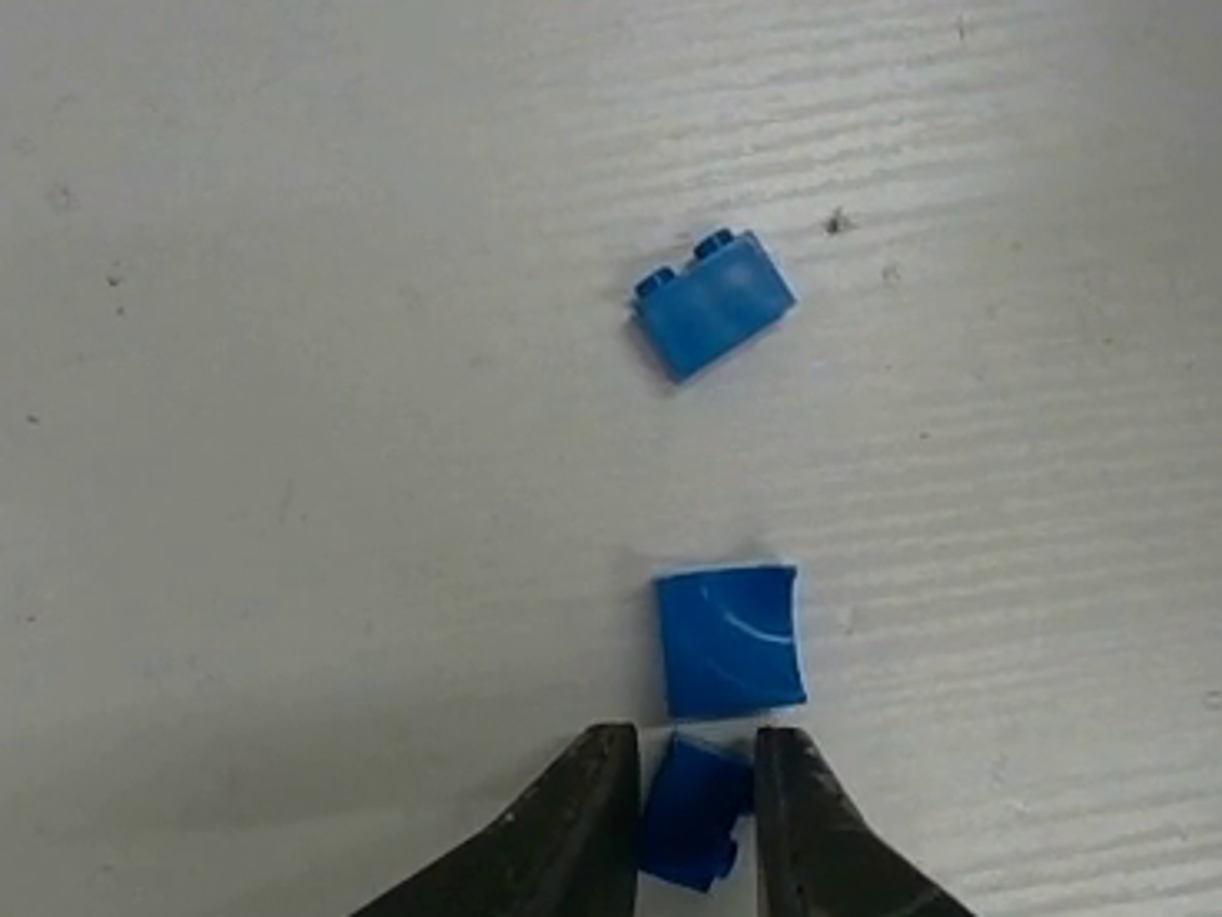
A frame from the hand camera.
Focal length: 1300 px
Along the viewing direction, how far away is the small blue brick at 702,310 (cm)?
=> 14.4 cm.
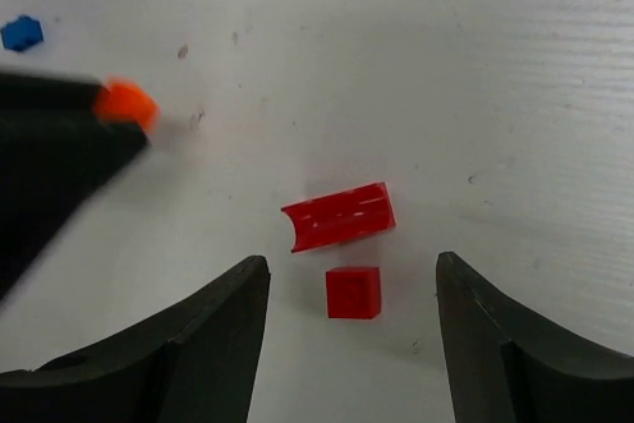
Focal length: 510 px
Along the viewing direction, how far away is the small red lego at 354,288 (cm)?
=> 17.1 cm.
